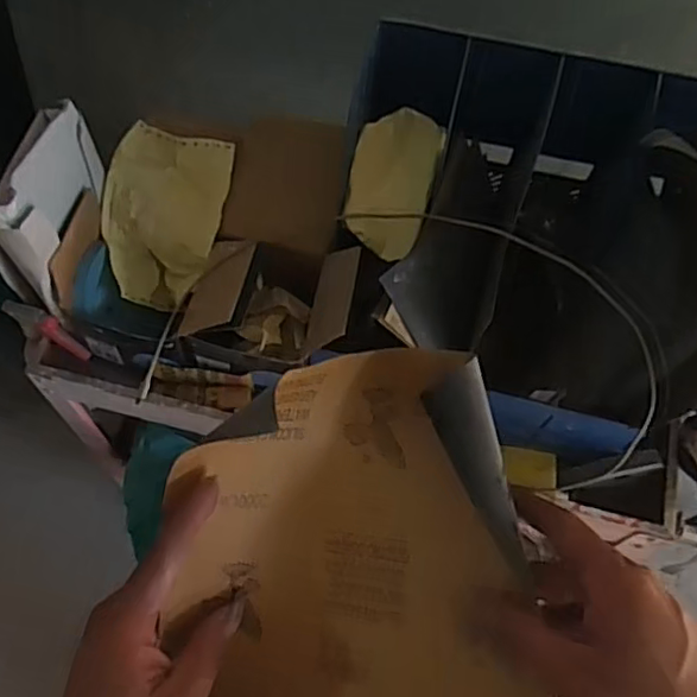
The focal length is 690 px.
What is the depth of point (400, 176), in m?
0.696
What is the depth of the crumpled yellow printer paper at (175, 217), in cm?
79.1
